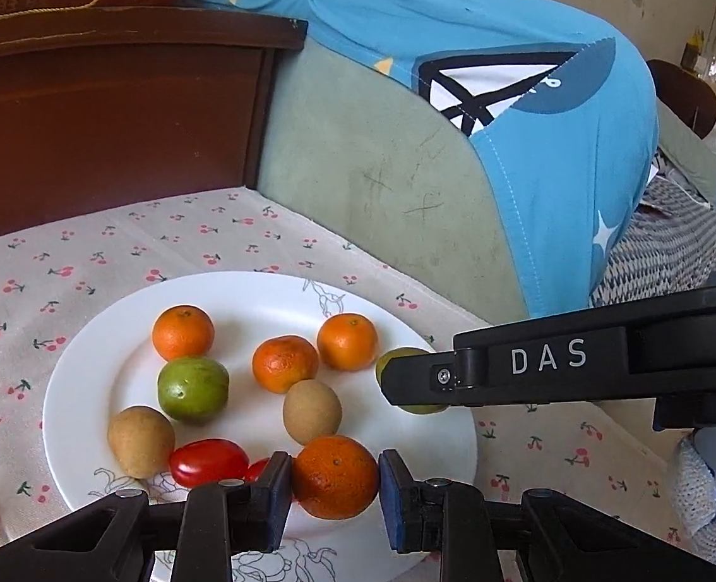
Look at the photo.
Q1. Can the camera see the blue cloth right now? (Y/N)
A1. Y.

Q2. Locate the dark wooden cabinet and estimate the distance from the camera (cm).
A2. 41,126, 28.0 cm

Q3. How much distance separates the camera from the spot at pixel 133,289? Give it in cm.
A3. About 27.0 cm.

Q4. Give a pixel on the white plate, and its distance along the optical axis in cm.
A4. 224,297, 26.8 cm

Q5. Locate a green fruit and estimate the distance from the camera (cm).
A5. 190,387, 18.2 cm

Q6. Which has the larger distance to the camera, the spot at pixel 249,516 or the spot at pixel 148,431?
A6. The spot at pixel 148,431.

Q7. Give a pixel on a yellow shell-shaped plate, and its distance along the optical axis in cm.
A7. Not in view.

